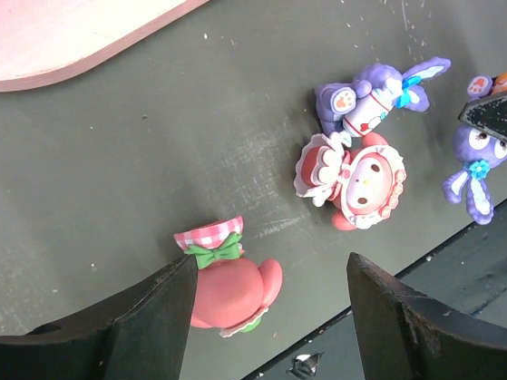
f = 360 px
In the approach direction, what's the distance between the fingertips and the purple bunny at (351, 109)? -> Estimated 94 mm.
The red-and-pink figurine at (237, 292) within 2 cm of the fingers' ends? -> No
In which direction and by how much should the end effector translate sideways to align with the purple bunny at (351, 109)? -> About 45 mm to the right.
